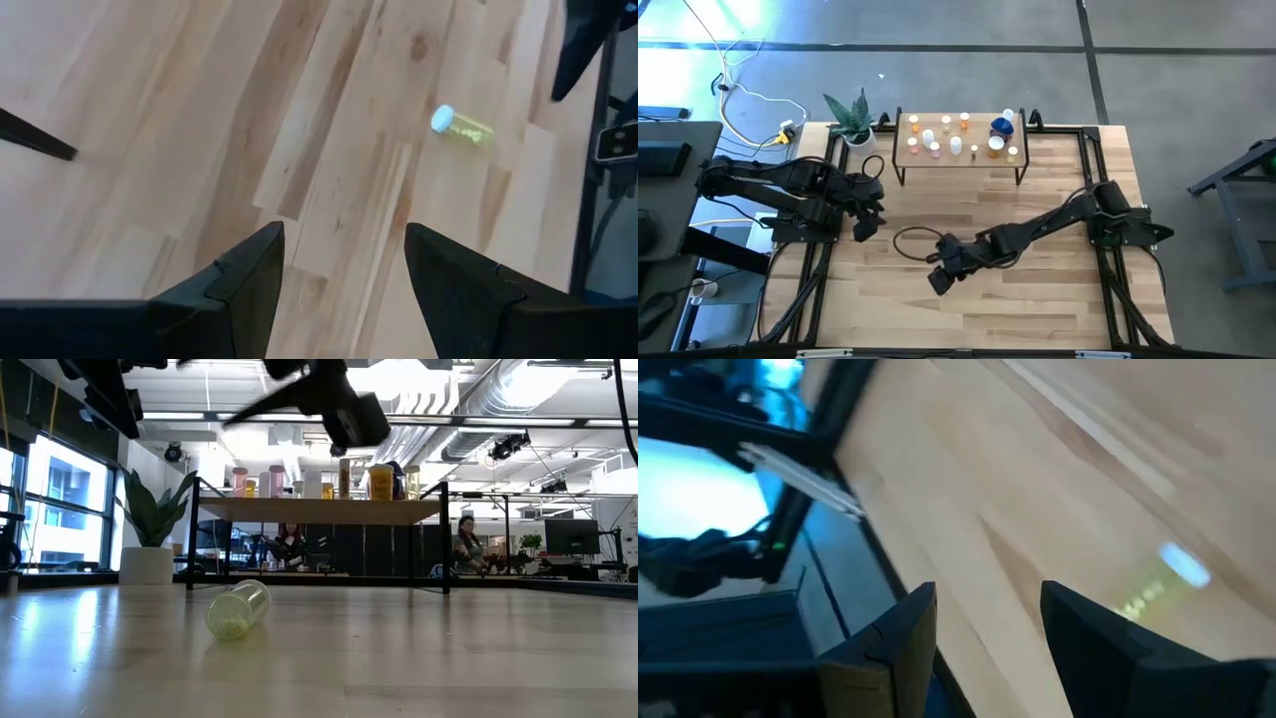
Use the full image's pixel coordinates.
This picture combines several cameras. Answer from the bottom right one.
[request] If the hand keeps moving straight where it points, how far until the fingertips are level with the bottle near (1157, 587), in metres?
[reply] approximately 0.074 m
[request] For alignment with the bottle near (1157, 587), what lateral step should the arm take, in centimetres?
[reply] 10.6 cm to the right
